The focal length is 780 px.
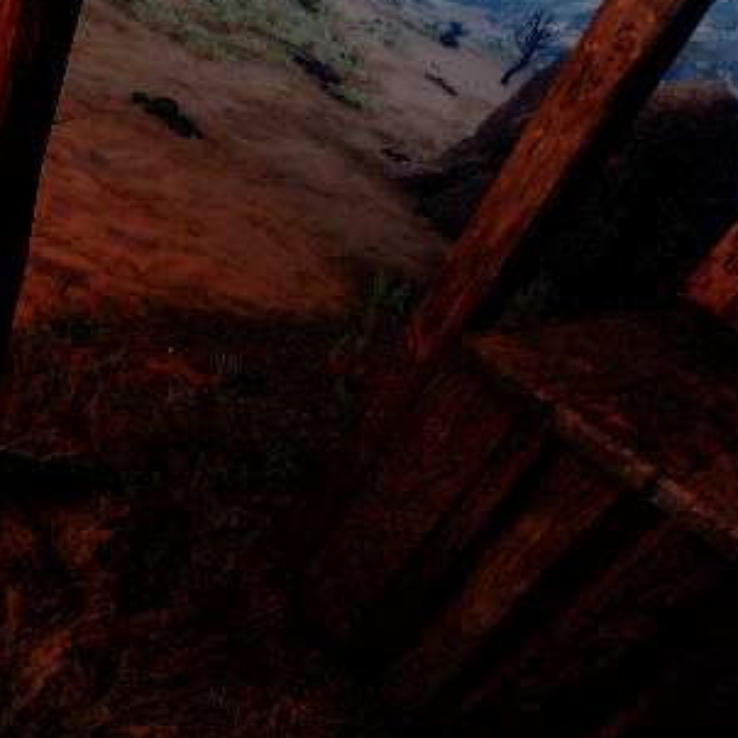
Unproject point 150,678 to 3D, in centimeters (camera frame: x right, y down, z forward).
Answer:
(-45, 64, 149)

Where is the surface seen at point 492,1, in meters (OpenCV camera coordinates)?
(6.82, -21.86, 56.22)

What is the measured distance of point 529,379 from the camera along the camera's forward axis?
180 cm

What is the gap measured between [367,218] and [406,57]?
503 inches

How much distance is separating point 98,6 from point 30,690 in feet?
28.4

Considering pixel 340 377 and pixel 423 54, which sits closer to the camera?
pixel 340 377

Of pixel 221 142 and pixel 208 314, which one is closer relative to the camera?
pixel 208 314

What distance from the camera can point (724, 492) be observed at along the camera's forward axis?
174 centimetres

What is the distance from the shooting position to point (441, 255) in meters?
6.67

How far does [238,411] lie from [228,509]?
0.59 m

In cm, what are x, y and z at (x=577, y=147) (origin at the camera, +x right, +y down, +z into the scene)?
(40, -43, 183)

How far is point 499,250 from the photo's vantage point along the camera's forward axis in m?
1.93

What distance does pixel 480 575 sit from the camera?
195 cm

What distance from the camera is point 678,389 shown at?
7.48 feet

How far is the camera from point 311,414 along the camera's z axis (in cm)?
340

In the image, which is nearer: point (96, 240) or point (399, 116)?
point (96, 240)

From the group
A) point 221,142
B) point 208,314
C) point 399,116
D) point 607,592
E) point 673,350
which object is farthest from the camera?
point 399,116

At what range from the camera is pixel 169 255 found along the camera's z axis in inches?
160

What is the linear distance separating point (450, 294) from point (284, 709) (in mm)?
1048

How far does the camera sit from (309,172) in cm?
689

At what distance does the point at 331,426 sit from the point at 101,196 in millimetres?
2016

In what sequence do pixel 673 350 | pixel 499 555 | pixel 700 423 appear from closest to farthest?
pixel 499 555 → pixel 700 423 → pixel 673 350

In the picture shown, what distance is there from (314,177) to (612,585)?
5.45m
